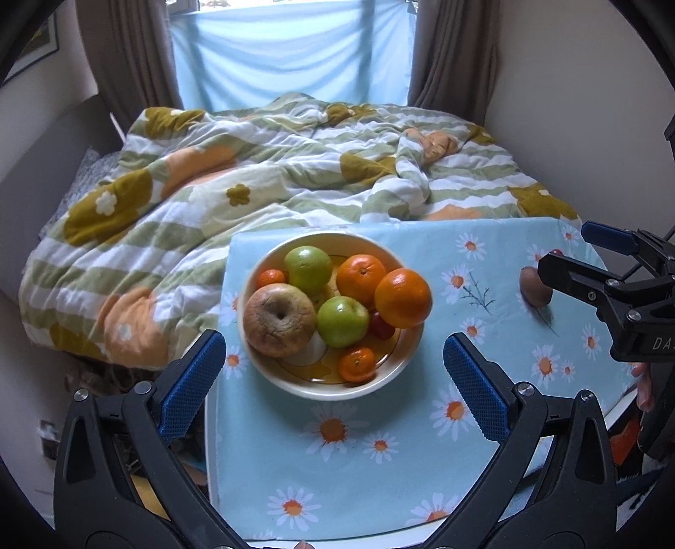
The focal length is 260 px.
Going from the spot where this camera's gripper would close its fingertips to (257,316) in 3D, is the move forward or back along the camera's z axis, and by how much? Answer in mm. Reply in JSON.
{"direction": "forward", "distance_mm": 90}

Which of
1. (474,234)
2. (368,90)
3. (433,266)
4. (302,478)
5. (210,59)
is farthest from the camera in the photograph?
(368,90)

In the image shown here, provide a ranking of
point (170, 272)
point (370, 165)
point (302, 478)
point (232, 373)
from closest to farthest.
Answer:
point (302, 478)
point (232, 373)
point (170, 272)
point (370, 165)

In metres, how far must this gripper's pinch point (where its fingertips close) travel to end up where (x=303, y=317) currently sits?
0.108

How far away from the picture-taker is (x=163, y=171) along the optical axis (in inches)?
24.38

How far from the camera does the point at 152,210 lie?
62.2cm

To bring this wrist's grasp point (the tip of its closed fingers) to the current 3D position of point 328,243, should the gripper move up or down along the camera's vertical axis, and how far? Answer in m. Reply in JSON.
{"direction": "up", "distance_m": 0.053}

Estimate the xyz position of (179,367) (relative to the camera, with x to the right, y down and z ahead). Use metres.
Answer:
(-0.056, 0.039, 0.075)

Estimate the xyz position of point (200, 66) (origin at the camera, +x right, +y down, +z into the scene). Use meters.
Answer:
(-0.738, -1.039, 0.984)

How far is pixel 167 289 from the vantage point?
51.6cm

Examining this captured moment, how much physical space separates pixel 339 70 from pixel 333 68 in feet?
0.107

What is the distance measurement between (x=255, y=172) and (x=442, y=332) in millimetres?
629

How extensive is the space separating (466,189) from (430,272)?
54.6 centimetres

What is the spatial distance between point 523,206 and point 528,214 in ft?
0.108

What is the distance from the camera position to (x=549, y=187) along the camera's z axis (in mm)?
817

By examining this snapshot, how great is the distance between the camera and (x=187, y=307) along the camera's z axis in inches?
18.57

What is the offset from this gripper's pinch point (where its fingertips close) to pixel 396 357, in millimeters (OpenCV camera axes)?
(62, 66, 116)

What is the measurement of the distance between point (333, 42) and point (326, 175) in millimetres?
958

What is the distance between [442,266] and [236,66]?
142.8 cm

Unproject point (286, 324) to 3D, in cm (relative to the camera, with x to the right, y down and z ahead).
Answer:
(-4.4, 5.9, 22.5)

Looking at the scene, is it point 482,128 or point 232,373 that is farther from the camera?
point 482,128

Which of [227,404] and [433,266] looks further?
[433,266]

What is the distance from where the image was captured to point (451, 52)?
0.927 m

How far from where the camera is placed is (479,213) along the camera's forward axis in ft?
2.014

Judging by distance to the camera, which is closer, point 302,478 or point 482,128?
point 302,478

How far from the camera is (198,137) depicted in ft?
2.291

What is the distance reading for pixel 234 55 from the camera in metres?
0.992
